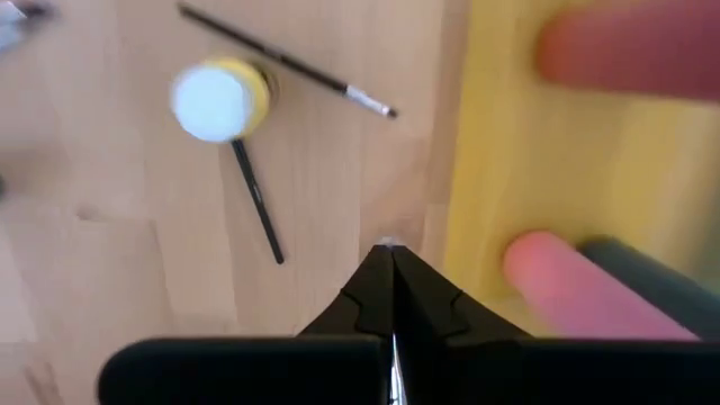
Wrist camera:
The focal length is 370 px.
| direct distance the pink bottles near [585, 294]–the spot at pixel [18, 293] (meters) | 0.372 |
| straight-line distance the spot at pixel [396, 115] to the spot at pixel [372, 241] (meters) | 0.092 |
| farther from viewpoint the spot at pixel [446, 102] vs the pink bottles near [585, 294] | spot at pixel [446, 102] |
